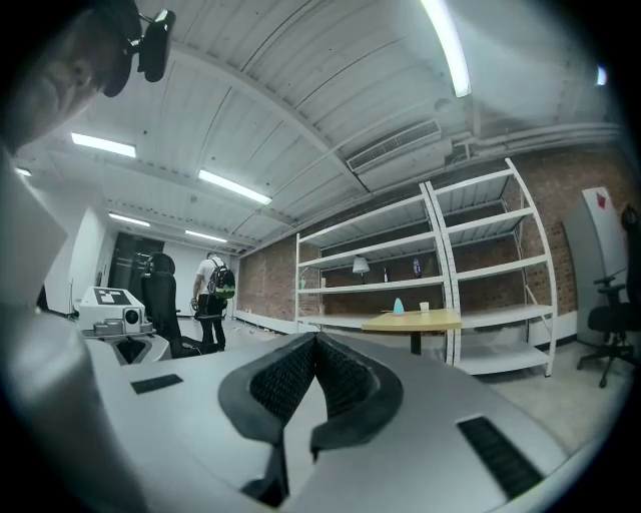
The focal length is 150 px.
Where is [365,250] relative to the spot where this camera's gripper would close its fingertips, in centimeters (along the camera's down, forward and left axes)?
(-11.9, 155.4, -55.0)

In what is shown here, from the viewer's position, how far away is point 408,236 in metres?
1.909

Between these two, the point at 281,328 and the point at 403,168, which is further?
the point at 281,328

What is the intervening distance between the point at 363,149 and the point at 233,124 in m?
1.741

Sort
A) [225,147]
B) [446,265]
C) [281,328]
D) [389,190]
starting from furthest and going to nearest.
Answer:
[281,328], [389,190], [225,147], [446,265]

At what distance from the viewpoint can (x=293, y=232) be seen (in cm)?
370.7

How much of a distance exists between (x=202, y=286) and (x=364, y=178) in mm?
2706

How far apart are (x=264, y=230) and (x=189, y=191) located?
228.7 cm

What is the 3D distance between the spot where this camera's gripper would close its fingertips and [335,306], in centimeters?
256.4

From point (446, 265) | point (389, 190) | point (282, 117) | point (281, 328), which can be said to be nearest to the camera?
point (446, 265)

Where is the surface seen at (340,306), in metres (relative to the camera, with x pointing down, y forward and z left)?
(0.828, 2.457, -0.388)

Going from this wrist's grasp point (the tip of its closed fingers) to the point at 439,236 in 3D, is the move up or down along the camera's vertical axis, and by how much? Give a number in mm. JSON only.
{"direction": "up", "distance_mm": 234}

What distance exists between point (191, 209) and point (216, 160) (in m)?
1.854

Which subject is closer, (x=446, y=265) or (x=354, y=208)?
(x=446, y=265)

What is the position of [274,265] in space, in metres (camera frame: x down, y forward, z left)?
(0.221, 4.010, 1.135)

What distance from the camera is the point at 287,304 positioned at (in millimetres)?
3332

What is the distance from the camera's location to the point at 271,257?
4203mm

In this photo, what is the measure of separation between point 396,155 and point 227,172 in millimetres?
2548

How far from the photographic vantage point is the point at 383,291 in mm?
2037

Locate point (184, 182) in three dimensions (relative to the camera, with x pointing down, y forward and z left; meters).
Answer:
(-1.309, 2.008, 2.332)

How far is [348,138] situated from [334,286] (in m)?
2.212

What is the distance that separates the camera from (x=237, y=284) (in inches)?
219.55

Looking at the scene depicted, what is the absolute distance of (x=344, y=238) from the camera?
2428 millimetres

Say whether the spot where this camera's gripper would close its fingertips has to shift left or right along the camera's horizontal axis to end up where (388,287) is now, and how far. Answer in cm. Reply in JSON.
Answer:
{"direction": "right", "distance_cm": 70.9}

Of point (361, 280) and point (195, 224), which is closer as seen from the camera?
point (361, 280)

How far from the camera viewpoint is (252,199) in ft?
9.702

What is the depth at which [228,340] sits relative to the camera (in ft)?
8.332
